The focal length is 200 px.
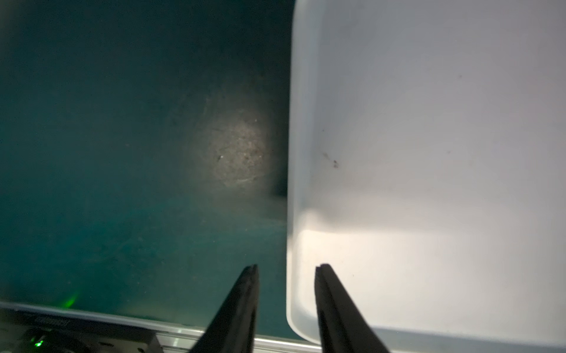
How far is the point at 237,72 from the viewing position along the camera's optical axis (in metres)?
0.081

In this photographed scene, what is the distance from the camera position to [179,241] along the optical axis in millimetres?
128

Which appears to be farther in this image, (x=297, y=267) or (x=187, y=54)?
(x=297, y=267)

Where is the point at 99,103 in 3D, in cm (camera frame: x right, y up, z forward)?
(-8.4, 3.0, 9.2)

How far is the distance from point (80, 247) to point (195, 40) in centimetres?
15.8

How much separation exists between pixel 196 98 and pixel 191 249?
9.2 cm

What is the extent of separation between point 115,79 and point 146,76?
0.049 feet

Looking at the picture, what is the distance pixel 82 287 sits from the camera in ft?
0.529

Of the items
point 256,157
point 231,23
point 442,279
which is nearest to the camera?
point 231,23

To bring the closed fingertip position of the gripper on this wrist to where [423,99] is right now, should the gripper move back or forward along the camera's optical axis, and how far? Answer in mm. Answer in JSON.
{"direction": "back", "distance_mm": 17}

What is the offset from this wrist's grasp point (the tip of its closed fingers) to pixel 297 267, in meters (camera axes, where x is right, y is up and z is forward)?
(0.009, -0.005, 0.028)

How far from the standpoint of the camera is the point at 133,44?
0.262ft

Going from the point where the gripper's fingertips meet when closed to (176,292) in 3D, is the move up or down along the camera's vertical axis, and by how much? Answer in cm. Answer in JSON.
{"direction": "down", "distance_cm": 3.7}

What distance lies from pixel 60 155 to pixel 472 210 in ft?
0.709

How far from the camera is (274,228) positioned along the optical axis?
0.115m

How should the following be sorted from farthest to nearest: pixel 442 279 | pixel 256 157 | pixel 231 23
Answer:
pixel 442 279 → pixel 256 157 → pixel 231 23

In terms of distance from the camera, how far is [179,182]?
107mm

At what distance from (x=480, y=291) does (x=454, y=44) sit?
140 millimetres

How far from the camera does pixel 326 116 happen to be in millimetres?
83

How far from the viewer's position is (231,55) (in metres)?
0.078

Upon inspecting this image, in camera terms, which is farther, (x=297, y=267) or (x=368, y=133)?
(x=297, y=267)

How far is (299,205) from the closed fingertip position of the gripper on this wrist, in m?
0.036

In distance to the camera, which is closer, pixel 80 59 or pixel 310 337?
pixel 80 59

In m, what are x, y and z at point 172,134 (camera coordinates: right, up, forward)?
(-0.053, 0.017, 0.096)

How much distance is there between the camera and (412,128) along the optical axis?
0.083 metres

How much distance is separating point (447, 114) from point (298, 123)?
0.060m

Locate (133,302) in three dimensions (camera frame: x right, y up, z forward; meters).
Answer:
(-0.123, -0.101, 0.165)
